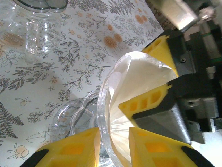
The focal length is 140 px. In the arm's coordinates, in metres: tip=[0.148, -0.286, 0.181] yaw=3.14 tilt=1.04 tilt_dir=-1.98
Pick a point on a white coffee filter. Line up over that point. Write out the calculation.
White coffee filter: pixel (138, 79)
Spot straight below the gripper: (57, 143)
Error right in the picture ≈ 0.033 m
Error up in the picture ≈ 0.053 m
Picture right, in the arm's axes = (cos(yaw), sin(yaw)) = (cos(3.14), sin(3.14)) = (-1.000, 0.002)
Picture up, in the arm's axes = (-sin(yaw), cos(yaw)) = (-0.002, -1.000)
Move = error right * picture right + error up * picture up = 0.033 * (-1.000, 0.002) + 0.053 * (-0.002, -1.000) = (-0.033, -0.053) m
Goal = tip + move = (0.148, -0.286) + (-0.033, -0.053) = (0.115, -0.339) m
Length of the move = sqrt((-0.033)^2 + (-0.053)^2) = 0.062 m
Lined up before moving (within 0.02 m)? 0.062 >= 0.02, so no
